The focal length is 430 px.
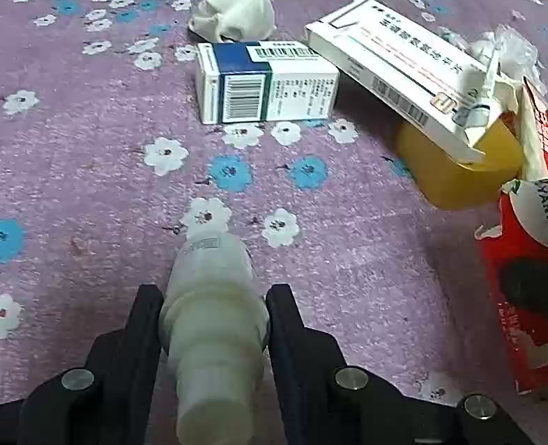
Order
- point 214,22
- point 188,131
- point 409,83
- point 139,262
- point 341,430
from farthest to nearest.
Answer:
point 214,22
point 188,131
point 409,83
point 139,262
point 341,430

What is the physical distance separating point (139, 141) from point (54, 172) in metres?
0.049

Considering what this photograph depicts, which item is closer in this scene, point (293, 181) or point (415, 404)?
point (415, 404)

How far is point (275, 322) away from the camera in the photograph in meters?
0.107

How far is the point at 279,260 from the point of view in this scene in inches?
7.33

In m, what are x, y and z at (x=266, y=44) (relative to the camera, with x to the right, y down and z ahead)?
(-0.002, -0.103, 0.235)

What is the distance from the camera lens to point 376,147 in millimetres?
242

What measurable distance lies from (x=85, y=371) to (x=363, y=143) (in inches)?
8.00

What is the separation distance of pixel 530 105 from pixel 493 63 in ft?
0.220

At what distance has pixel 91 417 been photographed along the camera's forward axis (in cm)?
7.0

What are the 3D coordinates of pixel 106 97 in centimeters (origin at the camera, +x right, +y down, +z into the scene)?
(-10.1, -7.6, 23.8)

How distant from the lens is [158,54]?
0.892ft

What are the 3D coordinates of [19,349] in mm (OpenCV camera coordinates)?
(-96, 52, 140)

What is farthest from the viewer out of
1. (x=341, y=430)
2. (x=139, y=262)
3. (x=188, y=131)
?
(x=188, y=131)

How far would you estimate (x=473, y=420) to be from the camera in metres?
0.070

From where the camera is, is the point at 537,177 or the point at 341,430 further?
the point at 537,177

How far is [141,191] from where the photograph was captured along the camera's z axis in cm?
19.8

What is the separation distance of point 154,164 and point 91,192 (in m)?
0.036

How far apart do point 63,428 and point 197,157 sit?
0.170 metres

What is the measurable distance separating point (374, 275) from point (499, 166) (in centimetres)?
9.2

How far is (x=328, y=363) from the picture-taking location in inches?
3.51

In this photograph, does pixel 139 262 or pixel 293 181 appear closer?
pixel 139 262

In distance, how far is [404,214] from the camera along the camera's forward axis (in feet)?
0.698
